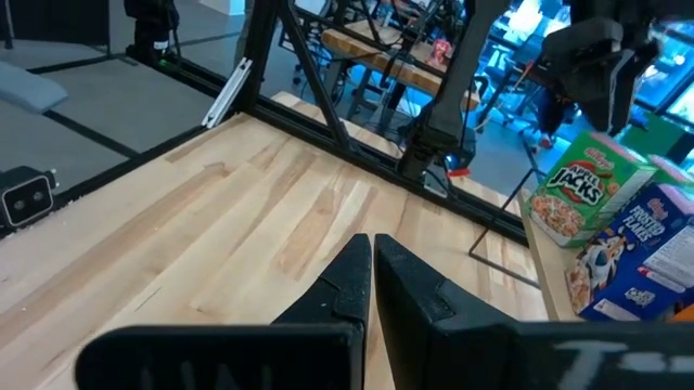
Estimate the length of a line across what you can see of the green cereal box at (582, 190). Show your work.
Physical size ~ 12.4 cm
Opposite edges: (545, 230), (623, 148)
Size in pixels = sqrt((623 - 545)**2 + (230 - 148)**2) = 113 px
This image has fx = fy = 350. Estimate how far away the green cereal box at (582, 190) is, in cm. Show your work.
Distance = focal length * physical size / size in pixels = 350 * 12.4 / 113 = 38.4 cm
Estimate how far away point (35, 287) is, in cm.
31.8
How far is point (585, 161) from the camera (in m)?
0.404
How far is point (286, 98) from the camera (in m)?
0.856
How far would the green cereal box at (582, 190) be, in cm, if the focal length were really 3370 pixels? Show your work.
Distance = focal length * physical size / size in pixels = 3370 * 12.4 / 113 = 369.8 cm
